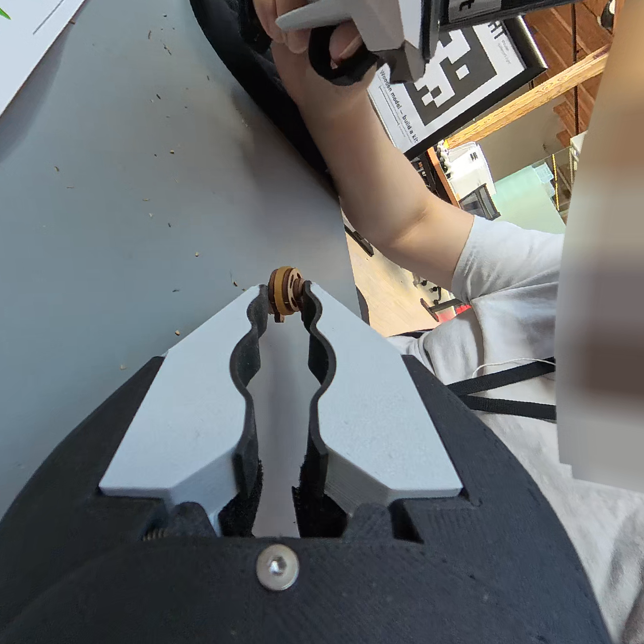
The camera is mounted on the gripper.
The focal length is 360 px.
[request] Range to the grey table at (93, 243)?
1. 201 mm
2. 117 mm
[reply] 2
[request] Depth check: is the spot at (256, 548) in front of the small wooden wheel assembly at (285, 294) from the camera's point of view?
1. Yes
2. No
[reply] 1
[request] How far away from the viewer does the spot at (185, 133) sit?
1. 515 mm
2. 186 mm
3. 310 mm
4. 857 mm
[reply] 2
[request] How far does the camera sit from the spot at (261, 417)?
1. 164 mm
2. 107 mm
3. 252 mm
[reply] 1
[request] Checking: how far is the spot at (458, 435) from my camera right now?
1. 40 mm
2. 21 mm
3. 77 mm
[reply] 3
